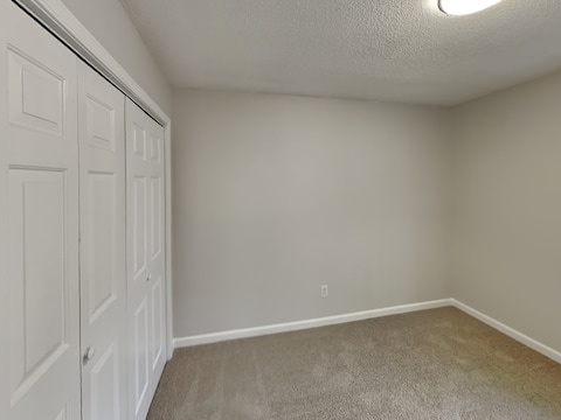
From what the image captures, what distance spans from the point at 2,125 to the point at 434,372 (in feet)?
9.14

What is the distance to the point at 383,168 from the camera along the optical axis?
2919 mm

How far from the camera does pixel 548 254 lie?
228 cm

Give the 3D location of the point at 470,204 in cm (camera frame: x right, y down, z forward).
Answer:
(210, -6, 295)

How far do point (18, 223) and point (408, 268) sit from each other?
329cm

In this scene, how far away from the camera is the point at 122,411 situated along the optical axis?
48.9 inches

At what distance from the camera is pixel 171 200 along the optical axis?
2.22 meters

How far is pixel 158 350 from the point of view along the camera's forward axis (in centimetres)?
192

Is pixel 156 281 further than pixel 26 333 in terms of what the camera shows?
Yes

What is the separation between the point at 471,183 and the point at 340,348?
2.26 meters

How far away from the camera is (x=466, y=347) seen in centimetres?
239

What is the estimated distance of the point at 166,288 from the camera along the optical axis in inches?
84.0

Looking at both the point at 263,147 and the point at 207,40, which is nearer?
the point at 207,40

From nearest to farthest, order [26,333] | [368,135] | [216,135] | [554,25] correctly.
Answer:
1. [26,333]
2. [554,25]
3. [216,135]
4. [368,135]

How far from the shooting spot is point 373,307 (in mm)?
2942

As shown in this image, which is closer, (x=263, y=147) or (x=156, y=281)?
(x=156, y=281)

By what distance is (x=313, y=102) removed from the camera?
2.66m

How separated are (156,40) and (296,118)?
1393 millimetres

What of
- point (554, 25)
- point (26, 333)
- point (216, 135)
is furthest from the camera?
point (216, 135)

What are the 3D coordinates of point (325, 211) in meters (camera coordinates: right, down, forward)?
(0.47, 0.02, 2.76)

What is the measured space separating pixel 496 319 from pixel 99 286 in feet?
11.4

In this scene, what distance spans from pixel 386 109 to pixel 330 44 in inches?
58.8

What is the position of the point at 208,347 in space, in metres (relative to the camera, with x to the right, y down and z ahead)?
(-0.67, 1.27, 2.39)
